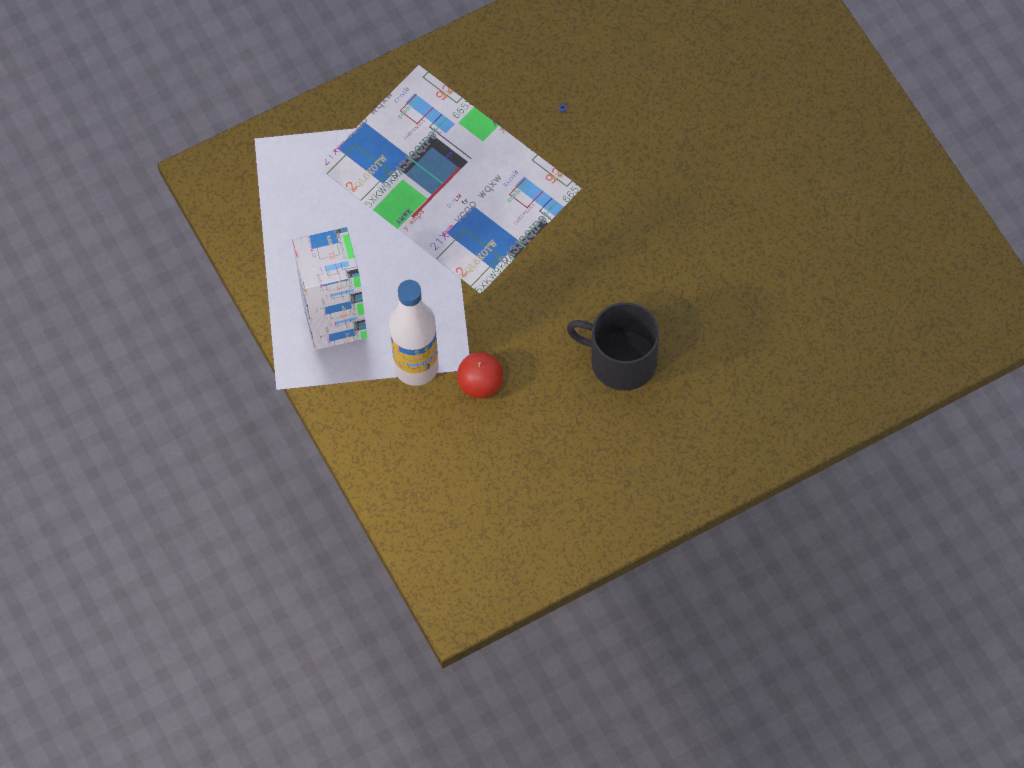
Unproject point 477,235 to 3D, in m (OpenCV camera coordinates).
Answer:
(-0.047, -0.202, 4.456)

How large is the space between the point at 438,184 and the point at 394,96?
151 mm

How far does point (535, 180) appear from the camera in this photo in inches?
176.72

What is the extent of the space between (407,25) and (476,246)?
1.056 m

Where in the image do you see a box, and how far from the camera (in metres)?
(330, 288), 4.233 metres

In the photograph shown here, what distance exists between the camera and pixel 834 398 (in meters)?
4.352

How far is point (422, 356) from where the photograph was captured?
4.286m

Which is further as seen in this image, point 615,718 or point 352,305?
point 615,718

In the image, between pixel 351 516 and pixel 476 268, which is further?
pixel 351 516

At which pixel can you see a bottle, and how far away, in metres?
(413, 336), 4.232 metres

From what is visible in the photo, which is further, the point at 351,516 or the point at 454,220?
the point at 351,516

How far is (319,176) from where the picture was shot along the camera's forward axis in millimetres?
4495

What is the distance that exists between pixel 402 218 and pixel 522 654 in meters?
0.825

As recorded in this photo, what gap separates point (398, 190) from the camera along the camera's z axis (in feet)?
14.714

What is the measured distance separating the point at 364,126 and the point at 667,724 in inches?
41.20

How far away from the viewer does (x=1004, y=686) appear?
16.205 ft

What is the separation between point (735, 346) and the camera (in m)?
4.385

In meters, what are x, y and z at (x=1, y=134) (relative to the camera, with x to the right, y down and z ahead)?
(-0.830, -0.406, 5.342)

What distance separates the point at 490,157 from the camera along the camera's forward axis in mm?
4504
